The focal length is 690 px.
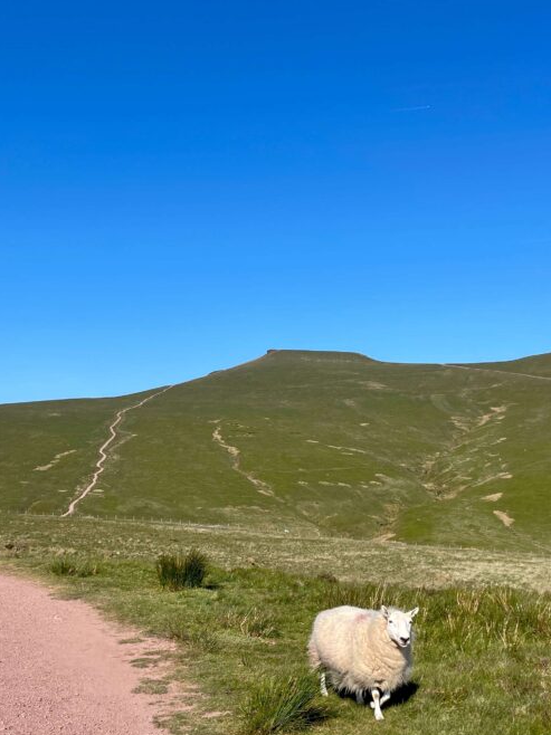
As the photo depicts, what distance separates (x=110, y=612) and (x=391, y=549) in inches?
1424

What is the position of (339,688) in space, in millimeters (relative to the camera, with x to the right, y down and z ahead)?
(1212, 6195, 13010)

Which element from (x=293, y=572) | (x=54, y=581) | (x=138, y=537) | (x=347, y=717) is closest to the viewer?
(x=347, y=717)

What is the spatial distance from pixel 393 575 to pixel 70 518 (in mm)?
34686

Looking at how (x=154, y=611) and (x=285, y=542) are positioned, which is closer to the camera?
(x=154, y=611)

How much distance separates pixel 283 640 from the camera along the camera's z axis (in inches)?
715

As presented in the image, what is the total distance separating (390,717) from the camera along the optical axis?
11.8 metres

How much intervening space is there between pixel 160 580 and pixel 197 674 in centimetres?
1091

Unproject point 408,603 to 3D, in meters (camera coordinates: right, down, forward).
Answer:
(3.94, 7.12, 20.54)

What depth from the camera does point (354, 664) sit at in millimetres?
12590

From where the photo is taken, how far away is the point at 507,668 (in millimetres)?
14027

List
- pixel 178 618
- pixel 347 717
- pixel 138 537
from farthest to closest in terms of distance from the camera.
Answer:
pixel 138 537 → pixel 178 618 → pixel 347 717

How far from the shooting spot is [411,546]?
58.2 meters

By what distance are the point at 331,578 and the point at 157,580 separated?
6.86 meters

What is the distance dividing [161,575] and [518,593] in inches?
484

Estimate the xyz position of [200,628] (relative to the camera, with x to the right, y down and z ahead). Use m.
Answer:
(-2.04, 7.17, 18.37)

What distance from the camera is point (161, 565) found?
83.0 feet

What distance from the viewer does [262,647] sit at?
55.6 ft

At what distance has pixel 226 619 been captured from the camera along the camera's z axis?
1948 cm

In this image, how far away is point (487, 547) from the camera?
75.6 meters

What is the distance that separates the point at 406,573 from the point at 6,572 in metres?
20.8

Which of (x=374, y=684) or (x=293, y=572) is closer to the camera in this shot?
(x=374, y=684)

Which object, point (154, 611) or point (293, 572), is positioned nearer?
point (154, 611)
